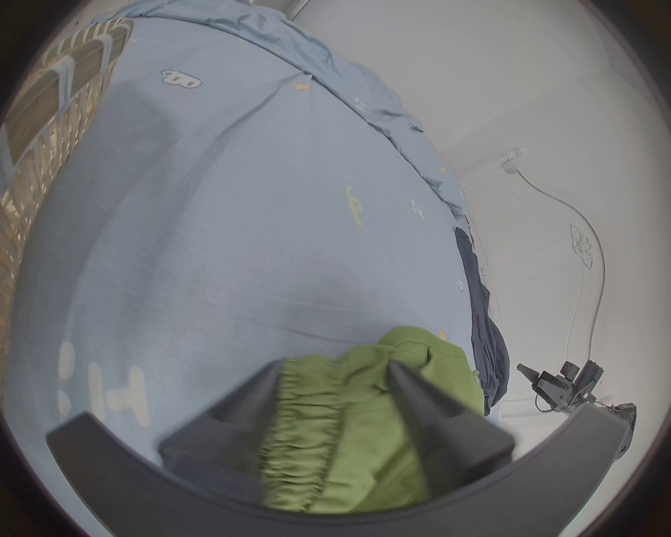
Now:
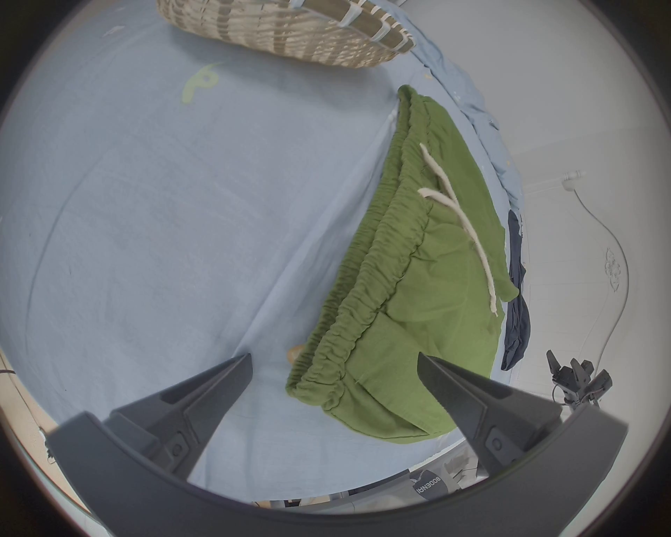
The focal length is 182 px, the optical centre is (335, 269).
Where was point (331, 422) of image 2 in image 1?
out of view
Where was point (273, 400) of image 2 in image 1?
out of view
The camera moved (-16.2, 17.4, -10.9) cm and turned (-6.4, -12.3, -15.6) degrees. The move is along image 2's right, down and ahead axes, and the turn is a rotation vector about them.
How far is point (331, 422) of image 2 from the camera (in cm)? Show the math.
Match in image 1: out of view, so can't triangulate
Depth ≈ 11.0 cm
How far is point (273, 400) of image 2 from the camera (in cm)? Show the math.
Match in image 1: out of view, so can't triangulate
Depth ≈ 9.2 cm
